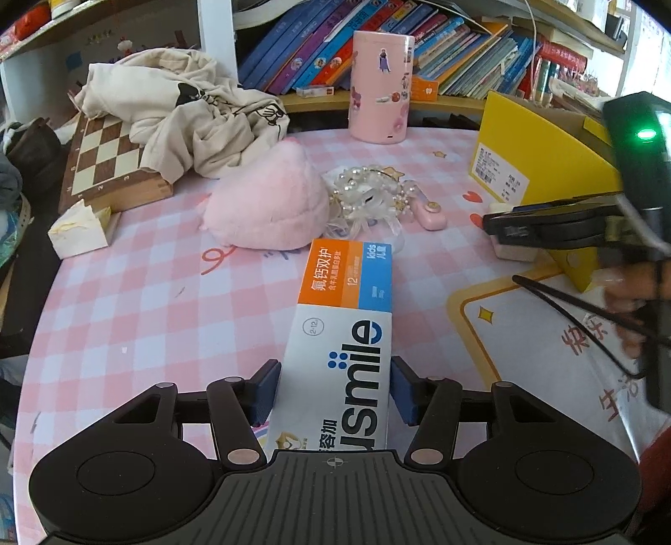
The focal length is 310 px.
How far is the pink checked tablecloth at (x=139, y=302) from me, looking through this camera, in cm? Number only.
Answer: 21.8
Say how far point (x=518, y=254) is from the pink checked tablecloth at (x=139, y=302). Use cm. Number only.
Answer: 32.9
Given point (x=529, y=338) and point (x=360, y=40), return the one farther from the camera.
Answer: point (x=360, y=40)
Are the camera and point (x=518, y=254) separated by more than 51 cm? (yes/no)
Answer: no
